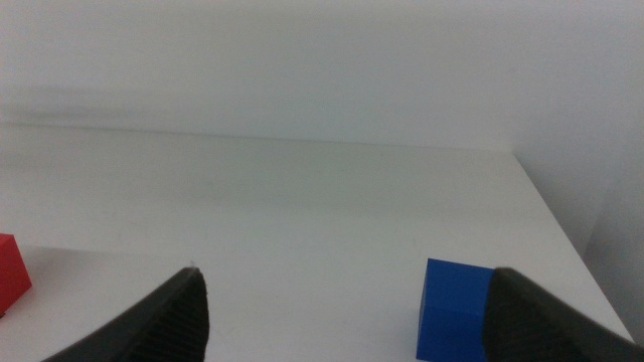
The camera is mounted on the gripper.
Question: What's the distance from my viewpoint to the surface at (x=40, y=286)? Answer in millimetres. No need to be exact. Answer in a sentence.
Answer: The photo places the surface at (x=40, y=286) at a depth of 368 mm.

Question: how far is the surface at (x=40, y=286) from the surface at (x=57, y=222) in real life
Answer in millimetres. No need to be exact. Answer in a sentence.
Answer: Taking depth into account, the surface at (x=57, y=222) and the surface at (x=40, y=286) are 100 mm apart.

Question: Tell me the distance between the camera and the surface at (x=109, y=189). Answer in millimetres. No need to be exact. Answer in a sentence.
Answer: The surface at (x=109, y=189) appears at a camera distance of 514 mm.

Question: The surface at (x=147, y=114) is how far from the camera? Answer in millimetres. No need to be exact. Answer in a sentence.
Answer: The surface at (x=147, y=114) sits 655 mm from the camera.

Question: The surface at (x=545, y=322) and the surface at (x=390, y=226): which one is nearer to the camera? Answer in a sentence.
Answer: Of the surface at (x=545, y=322) and the surface at (x=390, y=226), the one in front from the camera's view is the surface at (x=545, y=322).

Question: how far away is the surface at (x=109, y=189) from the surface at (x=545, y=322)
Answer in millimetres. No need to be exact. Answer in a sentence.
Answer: The estimated distance from the surface at (x=109, y=189) to the surface at (x=545, y=322) is 509 mm.

